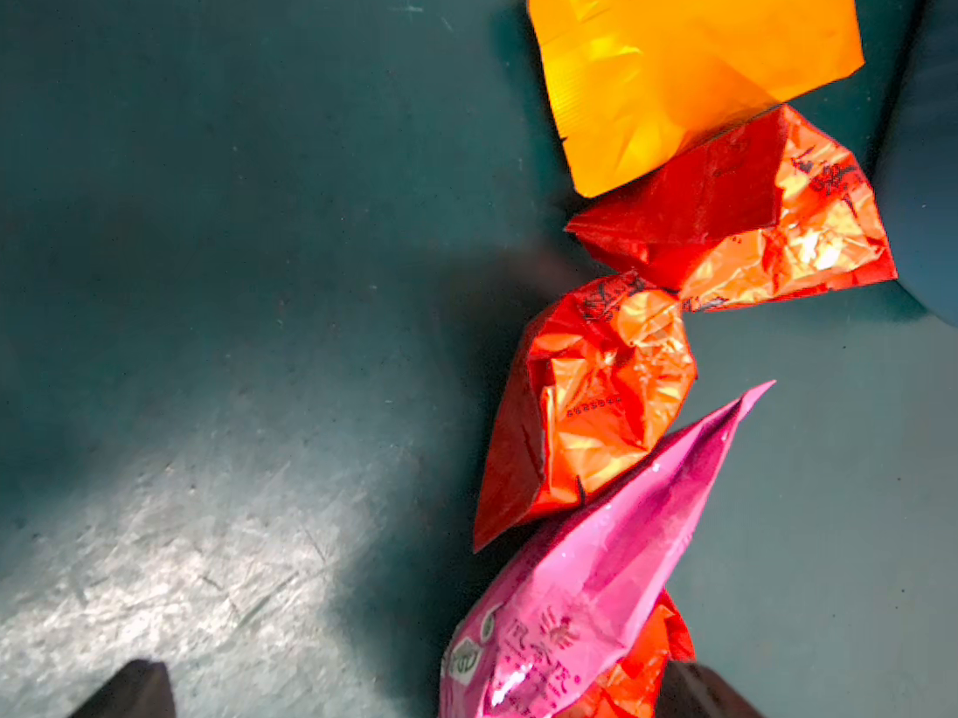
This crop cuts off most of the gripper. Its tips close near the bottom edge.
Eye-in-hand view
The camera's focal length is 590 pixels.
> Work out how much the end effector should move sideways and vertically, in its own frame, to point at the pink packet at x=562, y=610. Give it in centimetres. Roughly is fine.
4 cm right, 3 cm down.
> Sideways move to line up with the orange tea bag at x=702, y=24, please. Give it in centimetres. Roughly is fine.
8 cm right.
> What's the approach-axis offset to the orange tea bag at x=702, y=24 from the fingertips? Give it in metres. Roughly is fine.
Approx. 0.13 m.
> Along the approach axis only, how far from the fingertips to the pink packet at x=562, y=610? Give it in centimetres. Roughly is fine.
Approx. 5 cm.
